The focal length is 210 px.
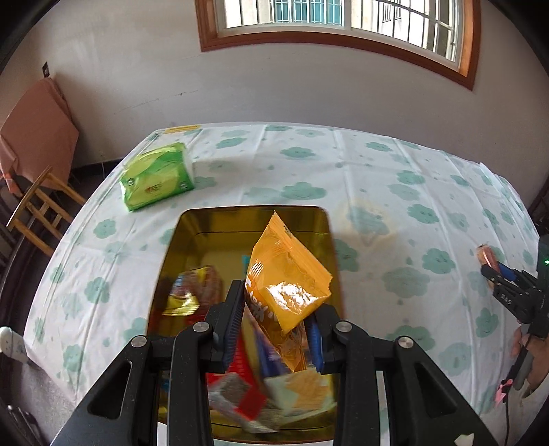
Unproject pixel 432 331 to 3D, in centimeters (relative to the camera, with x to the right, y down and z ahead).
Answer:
(19.0, 11.8, 17.9)

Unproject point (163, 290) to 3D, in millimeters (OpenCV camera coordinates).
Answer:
(-113, 59, 192)

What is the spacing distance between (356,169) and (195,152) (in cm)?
34.2

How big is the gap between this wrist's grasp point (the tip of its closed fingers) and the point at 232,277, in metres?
0.122

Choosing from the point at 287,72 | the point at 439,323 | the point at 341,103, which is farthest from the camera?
the point at 341,103

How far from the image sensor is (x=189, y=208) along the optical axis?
1.035 feet

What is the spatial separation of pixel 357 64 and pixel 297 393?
1.210 metres

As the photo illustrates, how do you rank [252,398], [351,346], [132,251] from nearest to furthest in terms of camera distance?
[351,346] < [252,398] < [132,251]

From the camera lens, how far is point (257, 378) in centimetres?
16.9

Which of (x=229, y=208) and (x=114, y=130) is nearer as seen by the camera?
(x=229, y=208)

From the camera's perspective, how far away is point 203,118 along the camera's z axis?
111.4 cm

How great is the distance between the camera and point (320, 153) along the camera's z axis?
0.396 m

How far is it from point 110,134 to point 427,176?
2.051 metres

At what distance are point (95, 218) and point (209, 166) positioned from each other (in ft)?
0.888

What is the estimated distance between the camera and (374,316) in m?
0.202

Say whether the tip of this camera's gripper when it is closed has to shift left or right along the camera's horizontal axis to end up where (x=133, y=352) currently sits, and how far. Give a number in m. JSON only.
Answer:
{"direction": "left", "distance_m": 0.049}

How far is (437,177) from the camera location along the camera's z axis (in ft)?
1.163

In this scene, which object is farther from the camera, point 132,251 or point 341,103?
point 341,103

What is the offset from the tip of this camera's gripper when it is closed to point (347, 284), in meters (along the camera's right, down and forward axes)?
(0.086, 0.025, 0.098)

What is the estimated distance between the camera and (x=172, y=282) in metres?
0.211

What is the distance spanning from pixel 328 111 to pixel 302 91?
0.590 ft

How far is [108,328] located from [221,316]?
24.3cm

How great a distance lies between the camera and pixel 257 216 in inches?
9.94

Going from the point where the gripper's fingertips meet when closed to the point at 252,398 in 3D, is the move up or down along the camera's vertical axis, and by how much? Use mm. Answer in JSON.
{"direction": "down", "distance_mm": 94}

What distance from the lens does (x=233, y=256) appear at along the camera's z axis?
25.8cm

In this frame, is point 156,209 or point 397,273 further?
point 156,209

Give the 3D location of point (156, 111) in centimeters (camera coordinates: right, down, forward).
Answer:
(-78.4, -82.0, 109.1)
